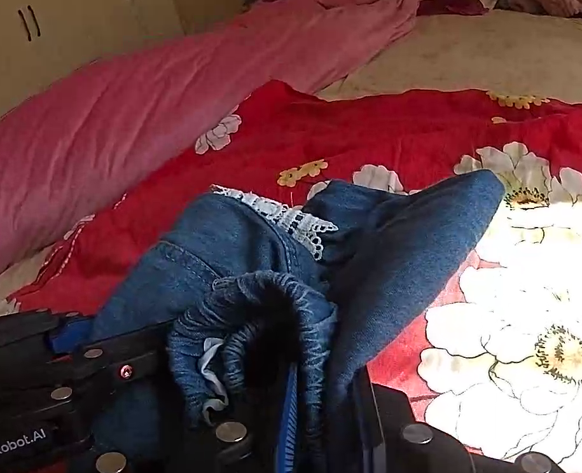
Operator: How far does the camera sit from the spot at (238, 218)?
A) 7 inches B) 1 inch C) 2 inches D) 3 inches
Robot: A) 7 inches
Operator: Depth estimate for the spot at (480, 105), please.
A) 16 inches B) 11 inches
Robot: A) 16 inches
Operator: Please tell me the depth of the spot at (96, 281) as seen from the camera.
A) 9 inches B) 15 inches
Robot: B) 15 inches
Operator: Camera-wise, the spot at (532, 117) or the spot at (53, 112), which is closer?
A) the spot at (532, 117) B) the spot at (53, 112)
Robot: A) the spot at (532, 117)
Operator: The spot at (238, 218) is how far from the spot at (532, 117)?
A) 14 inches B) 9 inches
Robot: A) 14 inches
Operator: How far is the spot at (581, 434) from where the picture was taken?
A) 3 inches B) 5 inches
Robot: B) 5 inches
